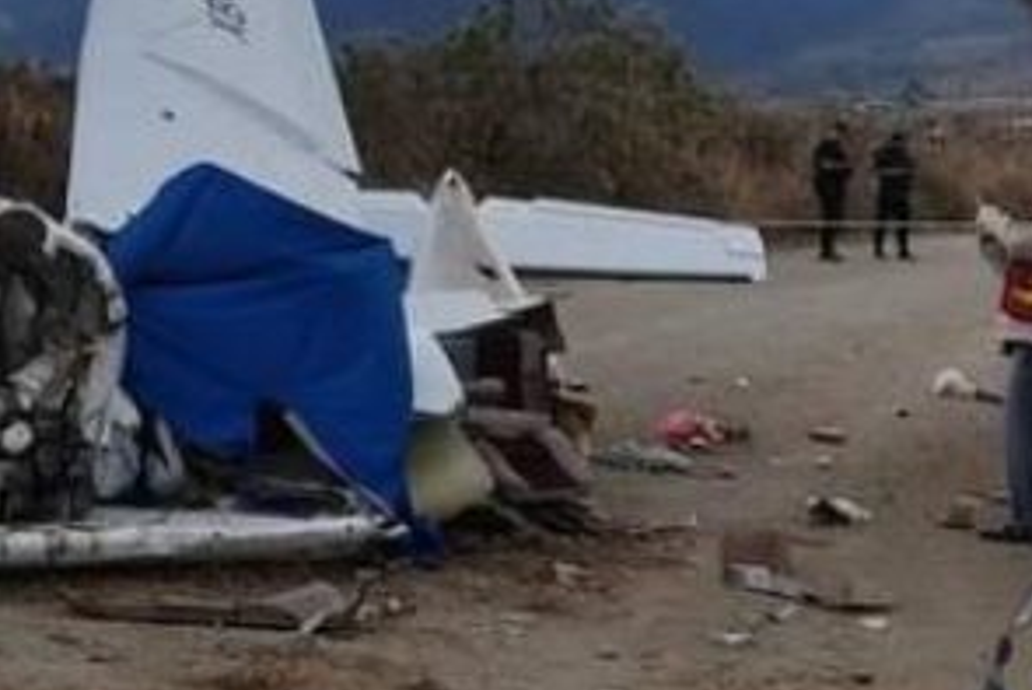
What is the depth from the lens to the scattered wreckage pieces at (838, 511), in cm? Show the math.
Opposite edges: (805, 510), (868, 512)
Actual size across the view ~ 31.0 cm
Size in pixels = sqrt((868 - 805)**2 + (512 - 510)**2) = 63 px
Focal length ~ 2540 px
Depth = focal length * actual size / size in pixels = 2540 * 31.0 / 63 = 1249.8 cm
